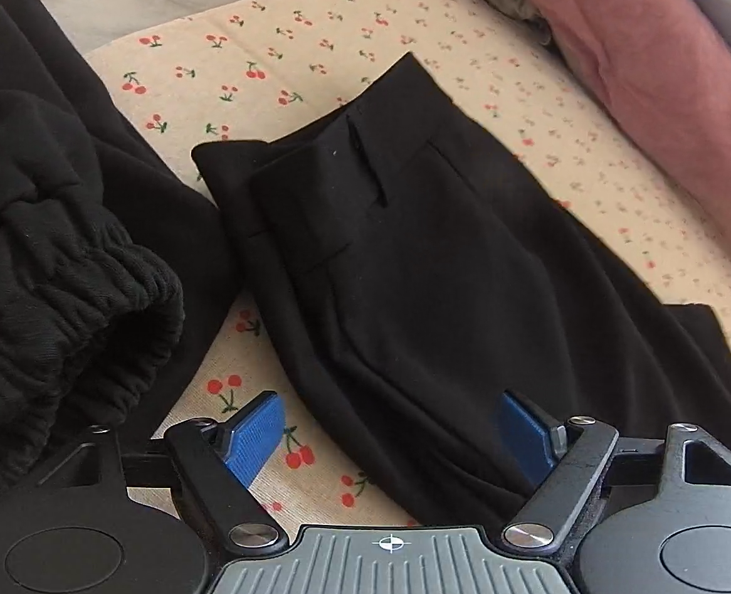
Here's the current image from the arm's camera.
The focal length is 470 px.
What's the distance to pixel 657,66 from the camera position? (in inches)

roughly 15.0 inches

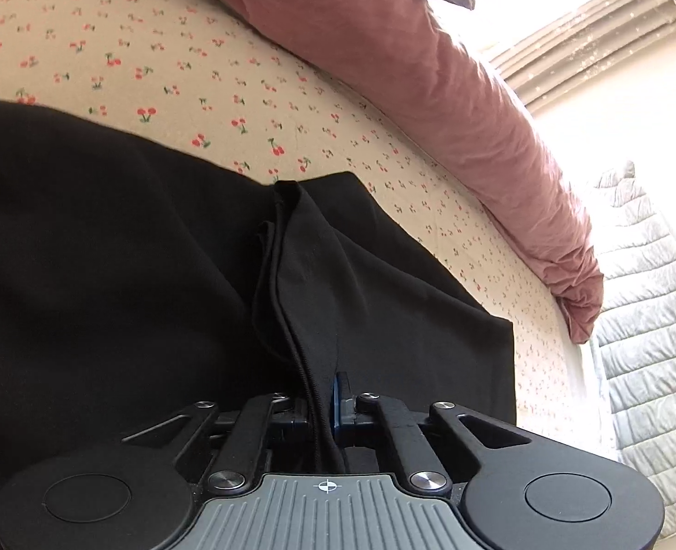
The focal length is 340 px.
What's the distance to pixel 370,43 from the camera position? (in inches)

roughly 12.7 inches

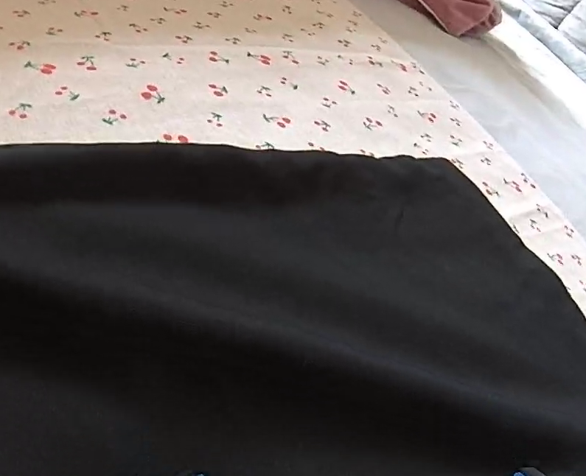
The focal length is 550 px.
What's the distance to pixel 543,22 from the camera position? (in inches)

roughly 34.0 inches

